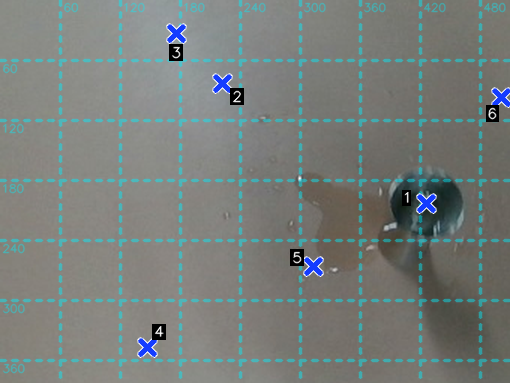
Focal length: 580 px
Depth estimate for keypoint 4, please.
48.7 cm
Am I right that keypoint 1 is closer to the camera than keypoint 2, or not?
yes
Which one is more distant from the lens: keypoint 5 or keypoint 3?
keypoint 3
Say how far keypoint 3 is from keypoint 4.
29.7 cm
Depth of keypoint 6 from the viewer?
51.4 cm
